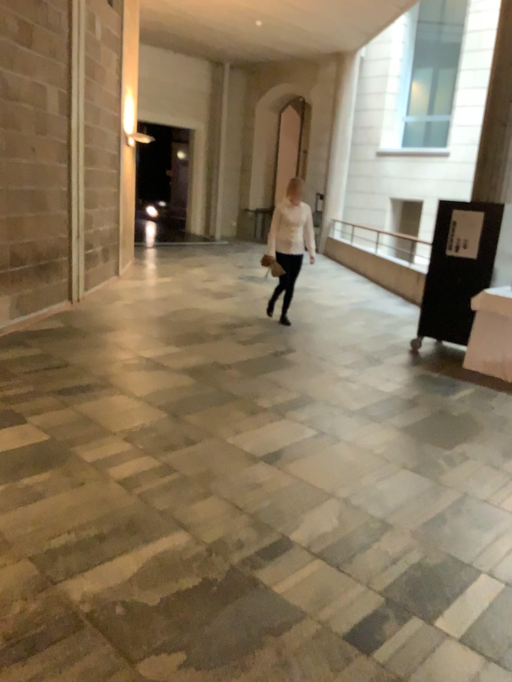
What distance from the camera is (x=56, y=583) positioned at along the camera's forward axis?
7.05 ft

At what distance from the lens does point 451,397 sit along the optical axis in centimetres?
458

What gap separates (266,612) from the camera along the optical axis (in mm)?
2070

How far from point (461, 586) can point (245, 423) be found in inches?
69.1

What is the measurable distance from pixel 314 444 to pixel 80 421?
1.47m

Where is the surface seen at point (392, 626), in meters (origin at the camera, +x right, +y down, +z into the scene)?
(0.48, 1.03, 2.06)

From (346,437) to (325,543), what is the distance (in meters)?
1.22

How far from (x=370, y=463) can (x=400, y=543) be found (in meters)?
0.79

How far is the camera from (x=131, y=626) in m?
1.97

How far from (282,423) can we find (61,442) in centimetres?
139

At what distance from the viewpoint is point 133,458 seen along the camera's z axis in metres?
3.17

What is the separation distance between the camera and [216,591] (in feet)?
7.09

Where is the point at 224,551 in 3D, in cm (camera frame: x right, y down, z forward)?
(-14, 89, 241)

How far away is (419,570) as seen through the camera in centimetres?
239

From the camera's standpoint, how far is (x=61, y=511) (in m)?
2.59

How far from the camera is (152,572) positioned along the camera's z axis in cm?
224

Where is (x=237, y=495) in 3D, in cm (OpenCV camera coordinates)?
(-10, 78, 287)

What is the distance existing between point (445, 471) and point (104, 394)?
7.65 feet
